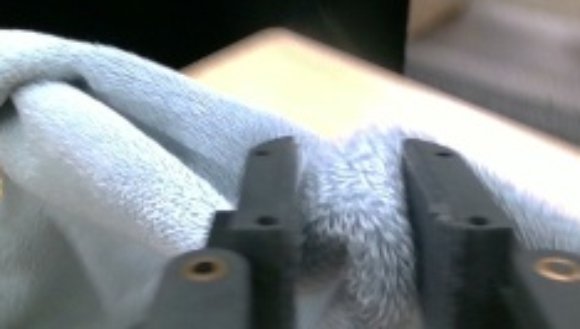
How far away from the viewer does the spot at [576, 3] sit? roughly 1.38 meters
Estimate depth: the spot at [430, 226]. roughly 0.08 meters
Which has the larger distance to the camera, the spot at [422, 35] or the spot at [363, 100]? the spot at [422, 35]
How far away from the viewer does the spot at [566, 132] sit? roughly 1.46 meters
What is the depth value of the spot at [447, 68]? roughly 1.80 meters
